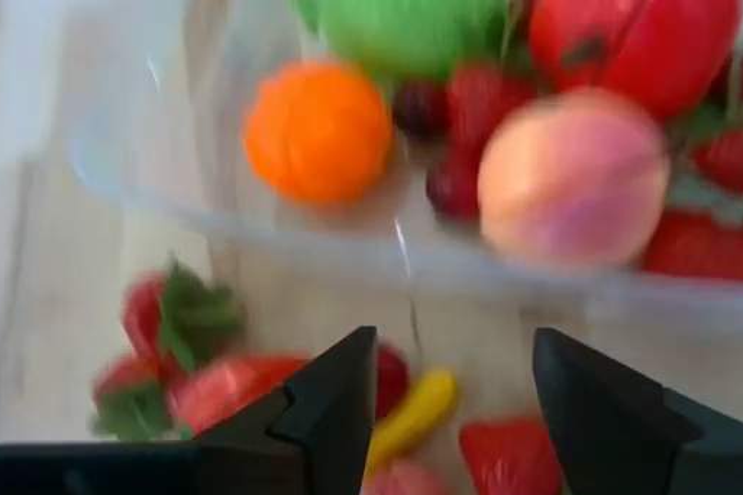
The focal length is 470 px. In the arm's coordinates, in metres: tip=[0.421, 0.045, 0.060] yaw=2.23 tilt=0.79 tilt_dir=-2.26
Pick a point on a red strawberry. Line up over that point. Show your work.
Red strawberry: at (697, 248)
Going straight down, the gripper lands at: (479, 382)
Gap right in the picture ≈ 0.067 m
Gap up in the picture ≈ 0.032 m
Picture right, in the arm's axes = (cos(yaw), sin(yaw)) = (cos(2.23), sin(2.23)) = (-0.612, 0.790)
Picture up, in the arm's axes = (-sin(yaw), cos(yaw)) = (-0.790, -0.612)
Move = gap right × picture right + gap up × picture up = 0.067 × (-0.612, 0.790) + 0.032 × (-0.790, -0.612) = (-0.066, 0.033) m
New position = tip + move = (0.421, 0.045) + (-0.066, 0.033) = (0.355, 0.078) m
Length of the move = √((-0.066)² + 0.033²) = 0.074 m
Lined up before moving (within 0.02 m)? 0.074 ≥ 0.02, so no
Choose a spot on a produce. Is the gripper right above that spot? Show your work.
Produce: at (317, 129)
Going straight down, the gripper lands at: (479, 382)
Gap right in the picture ≈ -0.043 m
Gap up in the picture ≈ 0.075 m
Picture right, in the arm's axes = (cos(yaw), sin(yaw)) = (cos(2.23), sin(2.23)) = (-0.612, 0.790)
Picture up, in the arm's axes = (-sin(yaw), cos(yaw)) = (-0.790, -0.612)
Move = gap right × picture right + gap up × picture up = -0.043 × (-0.612, 0.790) + 0.075 × (-0.790, -0.612) = (-0.033, -0.080) m
New position = tip + move = (0.421, 0.045) + (-0.033, -0.080) = (0.388, -0.035) m
Length of the move = √((-0.033)² + (-0.080)²) = 0.087 m
Lined up (within 0.02 m)? 0.087 ≥ 0.02, so no
